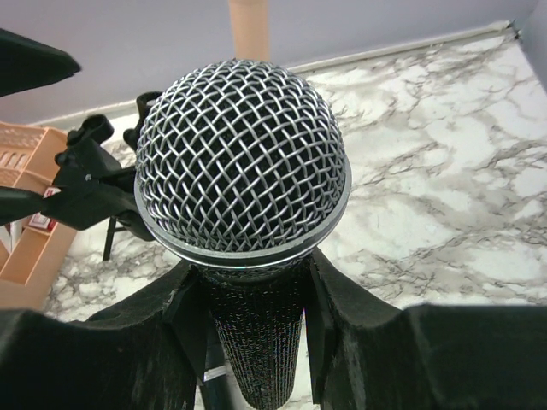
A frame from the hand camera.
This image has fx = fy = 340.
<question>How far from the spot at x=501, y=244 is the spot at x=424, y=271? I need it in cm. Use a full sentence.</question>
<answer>The segment joining the spot at x=424, y=271 and the spot at x=501, y=244 has a length of 10.2 cm.</answer>
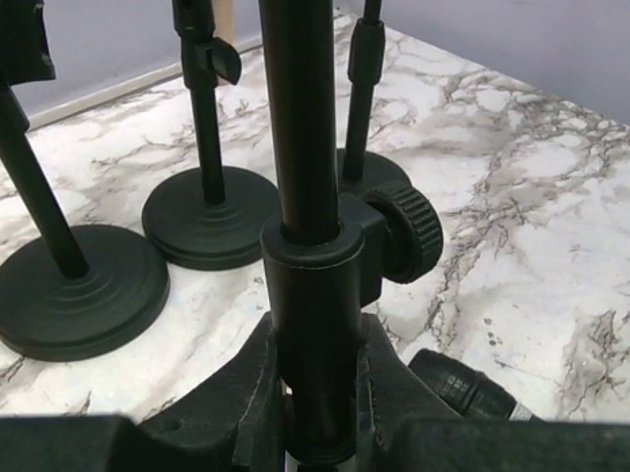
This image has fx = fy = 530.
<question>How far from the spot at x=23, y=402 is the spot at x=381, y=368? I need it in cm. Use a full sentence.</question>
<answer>The segment joining the spot at x=381, y=368 and the spot at x=23, y=402 has a length of 28.6 cm.</answer>
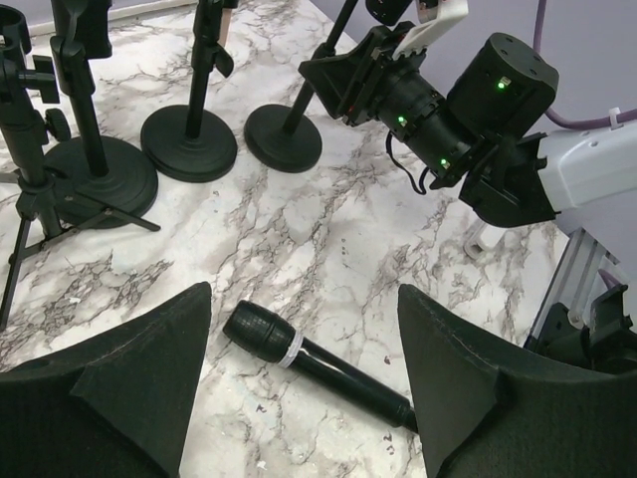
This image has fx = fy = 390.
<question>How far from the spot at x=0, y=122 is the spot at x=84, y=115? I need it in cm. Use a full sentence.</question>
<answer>The segment joining the spot at x=84, y=115 and the spot at x=0, y=122 has a length of 9.5 cm.</answer>
